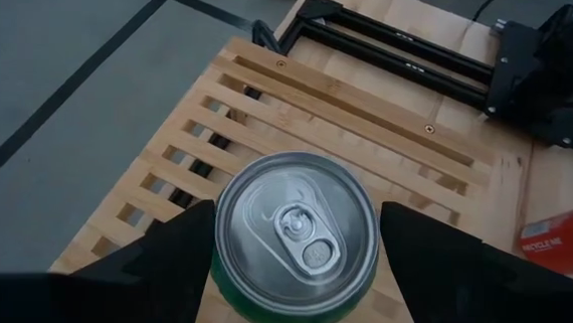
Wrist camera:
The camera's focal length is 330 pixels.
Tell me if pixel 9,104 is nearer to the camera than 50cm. No.
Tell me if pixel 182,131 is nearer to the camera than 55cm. Yes.
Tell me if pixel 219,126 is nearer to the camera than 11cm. No.
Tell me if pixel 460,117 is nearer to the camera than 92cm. Yes.
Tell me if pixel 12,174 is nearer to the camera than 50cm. No.
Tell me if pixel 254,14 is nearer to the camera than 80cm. No.
